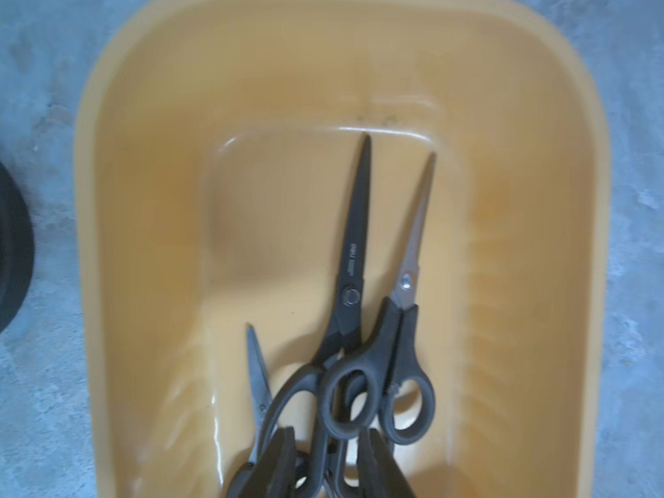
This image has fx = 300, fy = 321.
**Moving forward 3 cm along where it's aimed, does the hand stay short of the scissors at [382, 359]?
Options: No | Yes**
Yes

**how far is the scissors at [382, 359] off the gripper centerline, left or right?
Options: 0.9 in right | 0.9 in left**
0.9 in right

